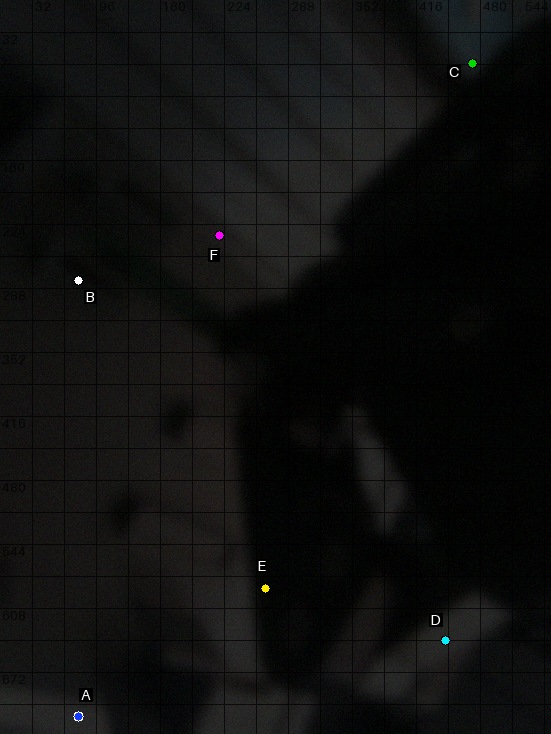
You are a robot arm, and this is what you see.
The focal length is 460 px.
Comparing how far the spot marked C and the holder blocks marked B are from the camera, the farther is the spot marked C.
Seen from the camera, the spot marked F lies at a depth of 22.5 cm.
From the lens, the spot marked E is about 8.5 cm away.
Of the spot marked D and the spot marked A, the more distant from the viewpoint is the spot marked A.
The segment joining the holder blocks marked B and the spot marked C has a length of 25.4 cm.
